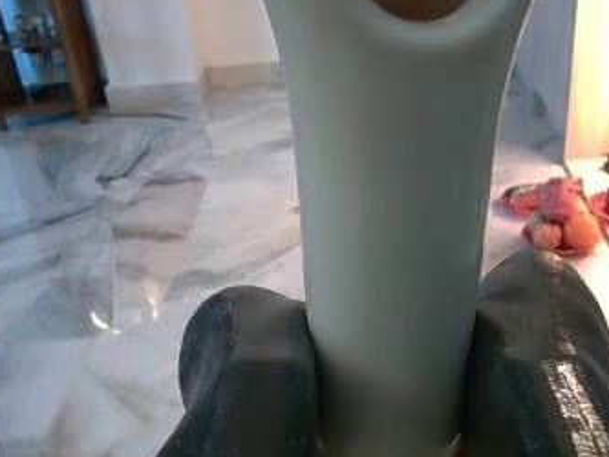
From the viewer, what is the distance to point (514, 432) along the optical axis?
0.069 metres

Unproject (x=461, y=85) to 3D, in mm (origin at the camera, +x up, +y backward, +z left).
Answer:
(13, -68, -14)

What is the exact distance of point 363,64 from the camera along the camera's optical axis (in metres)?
0.066

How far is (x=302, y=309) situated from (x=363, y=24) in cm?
4.0

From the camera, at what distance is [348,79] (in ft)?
0.221

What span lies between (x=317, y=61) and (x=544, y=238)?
5.184ft

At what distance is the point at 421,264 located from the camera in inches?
3.00

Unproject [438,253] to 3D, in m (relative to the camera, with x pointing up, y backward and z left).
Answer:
(-0.003, -0.076, -0.014)

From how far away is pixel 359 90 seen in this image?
6.8 centimetres

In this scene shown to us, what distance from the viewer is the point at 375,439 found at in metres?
0.088

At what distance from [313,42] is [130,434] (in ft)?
4.068

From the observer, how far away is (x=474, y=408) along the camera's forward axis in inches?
3.21

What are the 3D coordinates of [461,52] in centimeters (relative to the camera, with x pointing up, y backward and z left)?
(1.5, -6.6, -1.4)

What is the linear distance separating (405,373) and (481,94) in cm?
3.2

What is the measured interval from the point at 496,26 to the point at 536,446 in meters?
0.038

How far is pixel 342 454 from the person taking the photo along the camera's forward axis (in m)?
0.091

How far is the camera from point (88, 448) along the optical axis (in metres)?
1.201

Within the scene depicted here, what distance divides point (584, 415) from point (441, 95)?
3.2 cm
